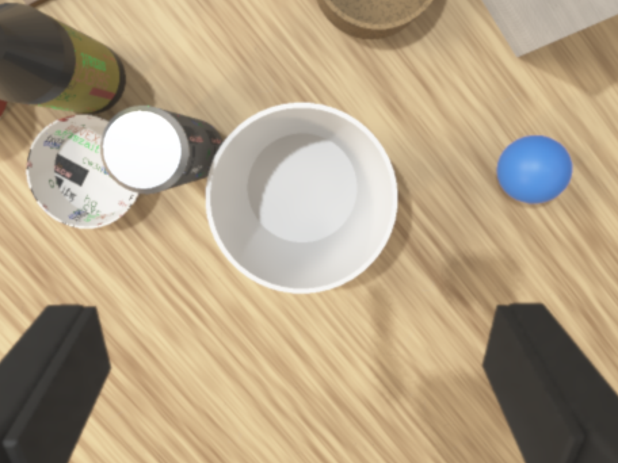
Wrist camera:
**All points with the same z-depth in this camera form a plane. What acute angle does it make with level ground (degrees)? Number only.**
10

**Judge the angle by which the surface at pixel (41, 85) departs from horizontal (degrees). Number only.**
60

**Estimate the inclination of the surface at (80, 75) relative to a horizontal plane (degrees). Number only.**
90

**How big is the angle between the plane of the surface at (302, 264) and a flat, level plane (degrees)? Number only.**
80

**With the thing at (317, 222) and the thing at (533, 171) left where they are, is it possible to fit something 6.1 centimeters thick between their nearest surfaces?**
Yes.

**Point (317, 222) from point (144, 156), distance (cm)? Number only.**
17.8

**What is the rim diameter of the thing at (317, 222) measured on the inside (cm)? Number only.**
12.5

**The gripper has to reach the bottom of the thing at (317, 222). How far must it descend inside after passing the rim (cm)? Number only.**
9.2

